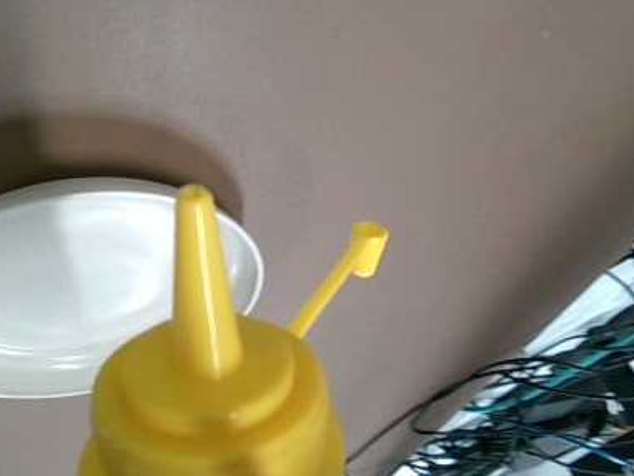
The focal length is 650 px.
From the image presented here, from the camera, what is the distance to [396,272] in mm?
494

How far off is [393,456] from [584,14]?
0.85m

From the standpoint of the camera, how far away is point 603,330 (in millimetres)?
797

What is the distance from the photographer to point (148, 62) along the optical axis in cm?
26.5

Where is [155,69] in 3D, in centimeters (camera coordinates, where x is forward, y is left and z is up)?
(26.9, 6.7, 6.9)

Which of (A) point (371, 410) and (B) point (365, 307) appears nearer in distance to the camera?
(B) point (365, 307)

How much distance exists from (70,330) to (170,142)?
16.2cm

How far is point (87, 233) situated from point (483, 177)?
9.80 inches

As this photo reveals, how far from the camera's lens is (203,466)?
8.5cm

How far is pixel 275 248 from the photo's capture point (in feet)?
1.35

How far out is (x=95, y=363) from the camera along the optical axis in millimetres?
421

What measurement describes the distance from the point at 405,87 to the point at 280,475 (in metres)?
0.27

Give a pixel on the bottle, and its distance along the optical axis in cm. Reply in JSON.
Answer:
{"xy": [212, 458], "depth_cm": 8.5}

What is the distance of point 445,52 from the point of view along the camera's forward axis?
322 millimetres

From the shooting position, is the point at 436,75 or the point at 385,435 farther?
the point at 385,435

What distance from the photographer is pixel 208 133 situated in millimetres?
309

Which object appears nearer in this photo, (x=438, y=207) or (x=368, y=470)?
(x=438, y=207)

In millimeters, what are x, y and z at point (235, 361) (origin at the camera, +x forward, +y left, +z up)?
(95, 12, -19)
